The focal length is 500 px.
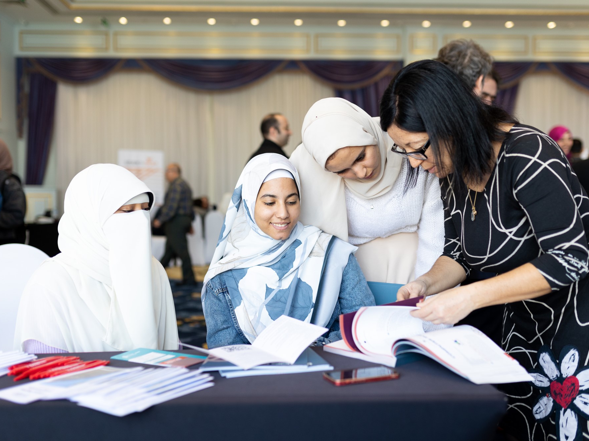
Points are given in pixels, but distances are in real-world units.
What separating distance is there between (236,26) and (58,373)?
24.7 feet

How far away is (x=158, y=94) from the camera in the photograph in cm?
811

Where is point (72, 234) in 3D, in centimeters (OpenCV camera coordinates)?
(-73, 5, 166)

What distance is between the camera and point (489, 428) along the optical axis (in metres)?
0.88

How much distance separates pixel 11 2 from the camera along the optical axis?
659cm

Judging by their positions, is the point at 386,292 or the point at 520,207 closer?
the point at 520,207

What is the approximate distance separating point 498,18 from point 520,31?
785 mm

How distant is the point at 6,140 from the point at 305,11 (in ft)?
15.5

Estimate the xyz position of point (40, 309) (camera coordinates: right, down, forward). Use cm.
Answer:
(-77, 27, 154)

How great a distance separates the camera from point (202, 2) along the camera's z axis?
22.5 feet

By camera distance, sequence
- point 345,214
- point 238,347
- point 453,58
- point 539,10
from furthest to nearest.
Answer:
point 539,10, point 453,58, point 345,214, point 238,347

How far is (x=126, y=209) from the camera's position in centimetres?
169

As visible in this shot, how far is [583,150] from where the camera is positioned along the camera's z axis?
7.62 m

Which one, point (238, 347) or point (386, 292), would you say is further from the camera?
point (386, 292)

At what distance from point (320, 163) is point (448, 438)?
1.01m

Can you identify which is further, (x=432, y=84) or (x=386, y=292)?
(x=386, y=292)

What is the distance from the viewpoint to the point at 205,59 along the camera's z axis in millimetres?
7810

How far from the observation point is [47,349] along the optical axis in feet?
4.95

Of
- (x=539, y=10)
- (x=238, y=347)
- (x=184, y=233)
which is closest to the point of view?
(x=238, y=347)

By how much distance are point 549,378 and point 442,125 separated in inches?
27.8

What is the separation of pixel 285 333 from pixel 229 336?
0.50 meters

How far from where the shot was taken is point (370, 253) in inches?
75.7

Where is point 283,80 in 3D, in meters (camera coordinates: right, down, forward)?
(-0.18, -2.27, 8.14)
